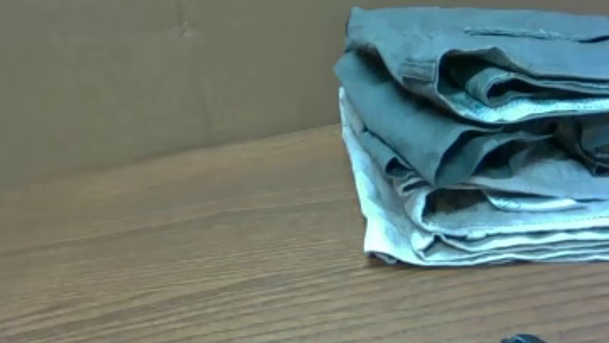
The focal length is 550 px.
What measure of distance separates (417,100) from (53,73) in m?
0.42

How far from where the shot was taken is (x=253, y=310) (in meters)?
0.38

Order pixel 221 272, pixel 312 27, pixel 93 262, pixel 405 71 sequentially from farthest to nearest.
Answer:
1. pixel 312 27
2. pixel 93 262
3. pixel 221 272
4. pixel 405 71

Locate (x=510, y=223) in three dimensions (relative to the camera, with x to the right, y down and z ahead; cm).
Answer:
(13.6, 3.5, 38.5)

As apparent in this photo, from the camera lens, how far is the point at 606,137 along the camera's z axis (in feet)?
1.24

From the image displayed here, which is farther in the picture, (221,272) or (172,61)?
(172,61)

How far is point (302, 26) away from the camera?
0.59m

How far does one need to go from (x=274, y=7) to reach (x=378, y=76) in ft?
0.62

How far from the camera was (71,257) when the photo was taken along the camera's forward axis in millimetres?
478

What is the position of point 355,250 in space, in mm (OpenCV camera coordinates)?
(37, 60, 424)

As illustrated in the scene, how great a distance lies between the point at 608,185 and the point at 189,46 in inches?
16.10

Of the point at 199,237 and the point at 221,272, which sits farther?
the point at 199,237

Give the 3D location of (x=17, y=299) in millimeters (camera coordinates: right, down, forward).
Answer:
(-241, 108, 435)

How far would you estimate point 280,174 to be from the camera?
0.55 m

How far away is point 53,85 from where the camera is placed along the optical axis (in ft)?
1.95

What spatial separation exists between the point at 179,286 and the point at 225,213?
101 millimetres

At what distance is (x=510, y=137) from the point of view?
14.21 inches

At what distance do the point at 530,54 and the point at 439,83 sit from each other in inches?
3.29

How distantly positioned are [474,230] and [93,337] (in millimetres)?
277

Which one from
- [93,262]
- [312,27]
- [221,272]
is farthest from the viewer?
[312,27]

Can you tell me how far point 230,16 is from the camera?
57.6 cm

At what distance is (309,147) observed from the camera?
0.59m

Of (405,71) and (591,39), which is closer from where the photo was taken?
(405,71)
